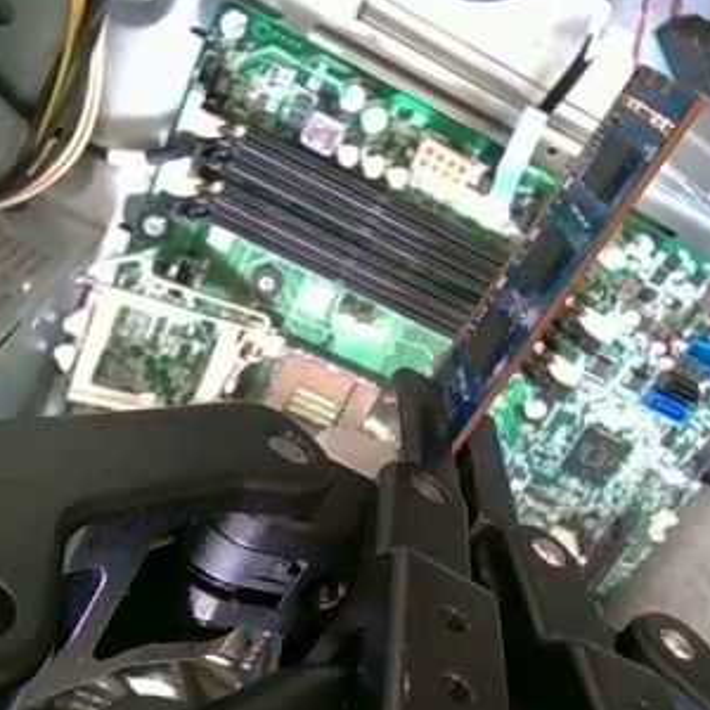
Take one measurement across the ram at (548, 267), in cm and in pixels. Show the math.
Real size ≈ 5.8 cm
Edges: (450, 413), (676, 80)
Size in the image = sqrt((676 - 450)^2 + (413 - 80)^2) = 402 px
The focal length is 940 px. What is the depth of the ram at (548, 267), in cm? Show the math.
Distance from the camera = focal length * real size / size in the image = 940 * 5.8 / 402 = 13.6 cm
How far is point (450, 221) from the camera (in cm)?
32.9
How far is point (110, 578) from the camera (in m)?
0.09
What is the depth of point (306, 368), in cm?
35.4
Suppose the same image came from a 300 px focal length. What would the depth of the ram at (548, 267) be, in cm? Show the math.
Distance from the camera = focal length * real size / size in the image = 300 * 5.8 / 402 = 4.3 cm
